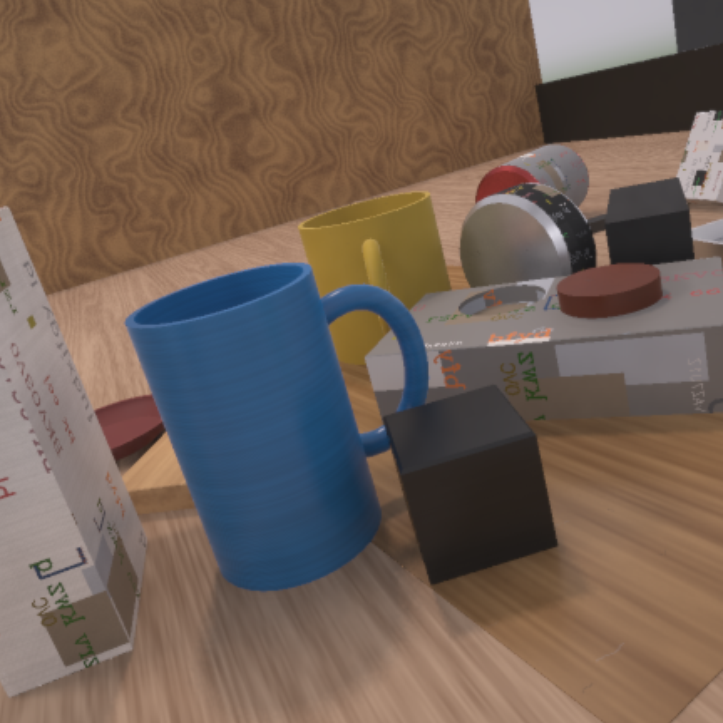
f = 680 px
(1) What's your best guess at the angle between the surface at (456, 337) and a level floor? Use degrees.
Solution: Roughly 0°.
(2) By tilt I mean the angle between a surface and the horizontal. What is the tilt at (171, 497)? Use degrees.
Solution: Roughly 90°.
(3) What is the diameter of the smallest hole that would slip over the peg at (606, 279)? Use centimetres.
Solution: Roughly 4.7 centimetres.
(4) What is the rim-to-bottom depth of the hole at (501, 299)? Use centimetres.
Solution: Roughly 1.0 centimetres.
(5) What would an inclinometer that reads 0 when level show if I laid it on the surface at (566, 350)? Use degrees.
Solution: Roughly 90°.
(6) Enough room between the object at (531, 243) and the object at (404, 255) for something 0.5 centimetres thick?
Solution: Yes.
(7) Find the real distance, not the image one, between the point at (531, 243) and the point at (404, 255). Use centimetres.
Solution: Roughly 7.6 centimetres.
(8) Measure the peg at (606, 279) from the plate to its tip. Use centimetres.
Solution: Roughly 1.1 centimetres.
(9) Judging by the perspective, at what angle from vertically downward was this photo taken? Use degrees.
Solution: Roughly 71°.
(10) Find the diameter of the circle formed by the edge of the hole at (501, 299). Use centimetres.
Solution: Roughly 4.7 centimetres.
